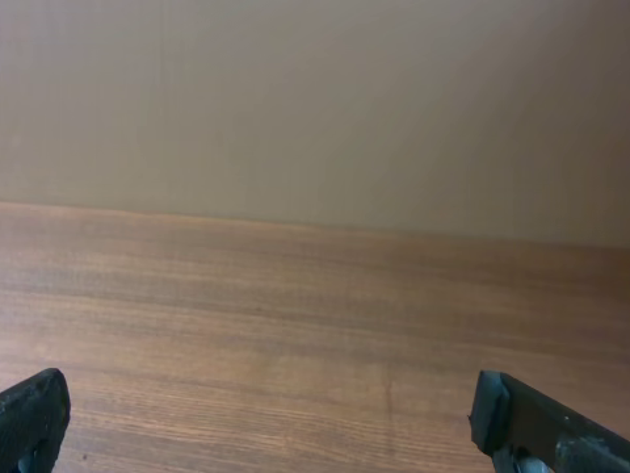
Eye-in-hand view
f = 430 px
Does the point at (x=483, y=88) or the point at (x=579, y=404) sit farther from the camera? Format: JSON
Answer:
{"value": "point at (x=483, y=88)"}
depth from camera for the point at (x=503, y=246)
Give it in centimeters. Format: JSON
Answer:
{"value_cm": 62.0}
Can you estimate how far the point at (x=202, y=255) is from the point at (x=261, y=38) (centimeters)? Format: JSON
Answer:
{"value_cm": 28.2}
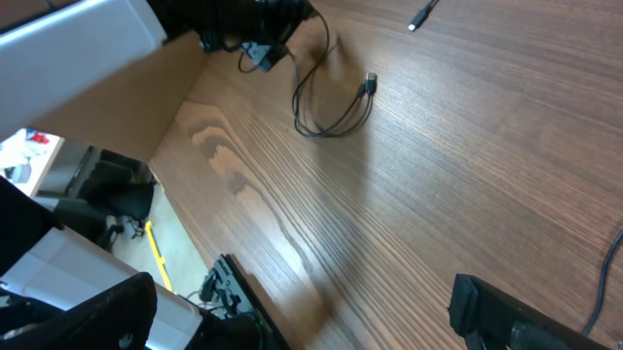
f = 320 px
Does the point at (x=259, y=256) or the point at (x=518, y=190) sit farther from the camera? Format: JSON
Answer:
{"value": "point at (x=259, y=256)"}
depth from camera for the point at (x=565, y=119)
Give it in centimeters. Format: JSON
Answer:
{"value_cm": 33.6}
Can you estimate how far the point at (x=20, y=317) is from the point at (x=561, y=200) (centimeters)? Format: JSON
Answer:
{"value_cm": 49.8}
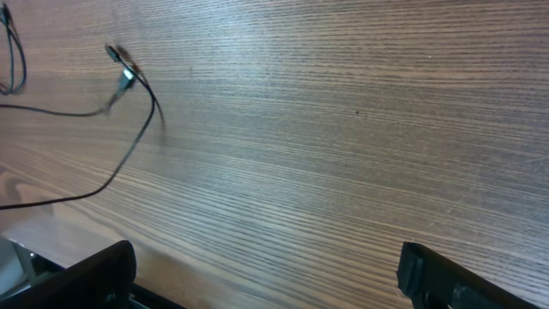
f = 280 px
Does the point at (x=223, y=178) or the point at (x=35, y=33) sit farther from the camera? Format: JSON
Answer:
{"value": "point at (x=35, y=33)"}
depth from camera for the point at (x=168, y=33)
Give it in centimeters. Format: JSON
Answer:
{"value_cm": 28.3}
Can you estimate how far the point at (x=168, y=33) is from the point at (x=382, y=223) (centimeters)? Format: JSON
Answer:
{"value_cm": 27.7}
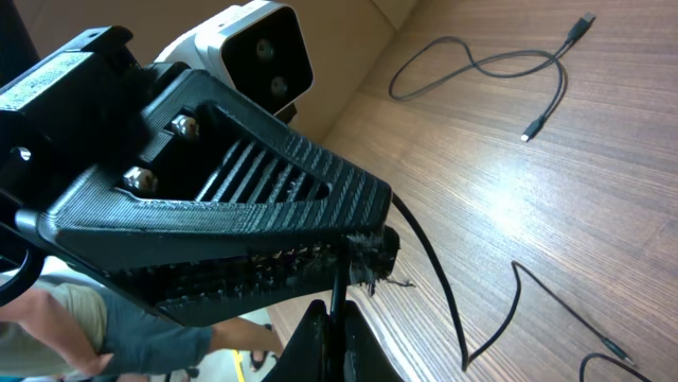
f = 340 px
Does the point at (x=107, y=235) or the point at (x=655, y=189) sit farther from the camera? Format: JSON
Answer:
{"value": "point at (x=655, y=189)"}
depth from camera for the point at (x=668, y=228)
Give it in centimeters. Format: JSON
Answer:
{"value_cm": 34.6}
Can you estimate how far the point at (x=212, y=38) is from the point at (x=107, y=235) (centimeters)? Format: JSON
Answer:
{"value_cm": 9.7}
